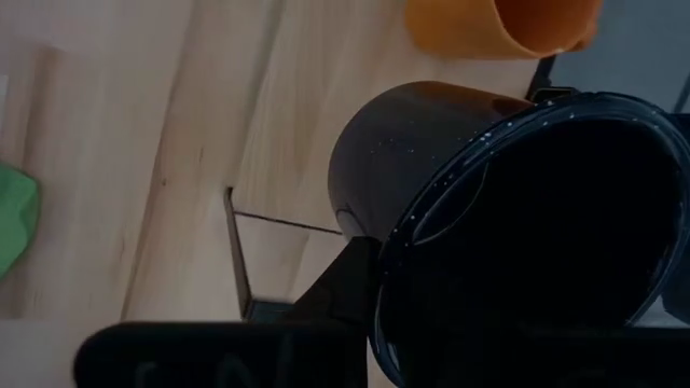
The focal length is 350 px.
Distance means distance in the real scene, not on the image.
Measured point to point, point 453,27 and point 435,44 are thirty-eight millimetres apart.
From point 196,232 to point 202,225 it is seven millimetres.
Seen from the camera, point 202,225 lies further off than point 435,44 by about forty millimetres.
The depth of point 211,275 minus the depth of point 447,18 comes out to ninety millimetres.
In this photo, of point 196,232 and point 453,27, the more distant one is point 196,232.
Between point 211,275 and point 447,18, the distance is two hundred seventy-five millimetres.
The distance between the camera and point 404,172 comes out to one hundred twelve millimetres.
